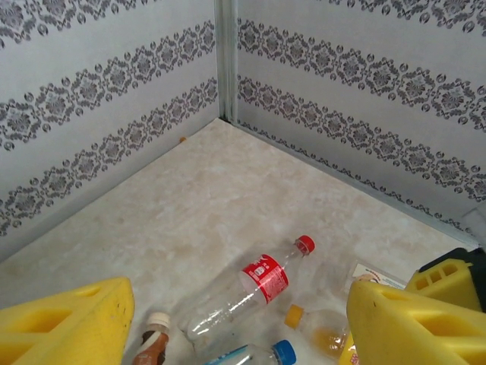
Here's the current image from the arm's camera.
Is pulling the orange juice bottle at (323, 327) to the right in the photo a way to move it away from the brown bottle at (150, 353)? Yes.
If the brown bottle at (150, 353) and the orange juice bottle at (323, 327) traded places in a tray, with the orange juice bottle at (323, 327) moving to where the brown bottle at (150, 353) is, which way in the image would the orange juice bottle at (323, 327) move, left or right? Left.
